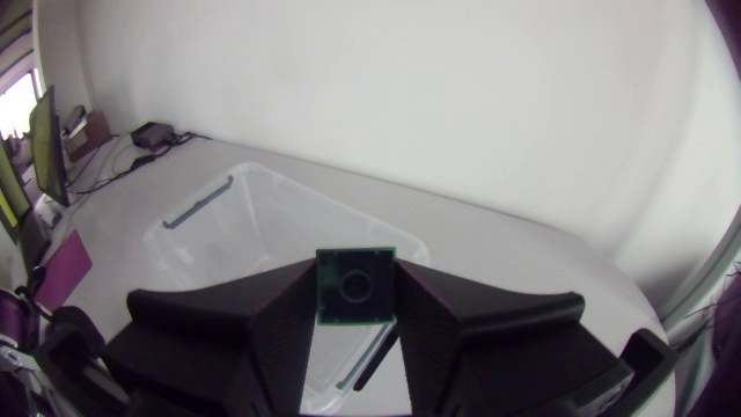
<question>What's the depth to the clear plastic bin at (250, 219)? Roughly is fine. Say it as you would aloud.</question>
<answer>thirty-eight centimetres</answer>
